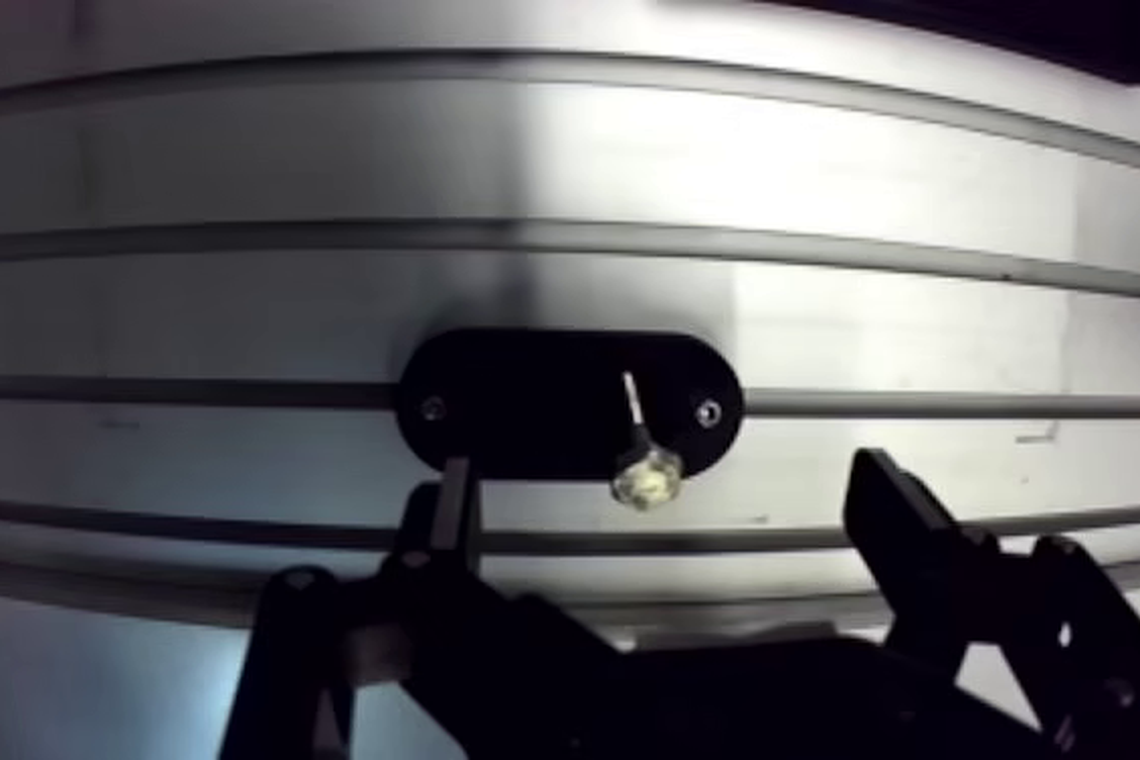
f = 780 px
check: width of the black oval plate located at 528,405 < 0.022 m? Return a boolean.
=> False
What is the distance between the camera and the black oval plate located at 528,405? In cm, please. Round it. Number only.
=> 23
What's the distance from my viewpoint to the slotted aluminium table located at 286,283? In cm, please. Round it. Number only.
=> 22
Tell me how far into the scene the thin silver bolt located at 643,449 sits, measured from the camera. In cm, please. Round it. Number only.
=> 19
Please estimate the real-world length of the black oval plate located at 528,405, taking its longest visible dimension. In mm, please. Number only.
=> 103
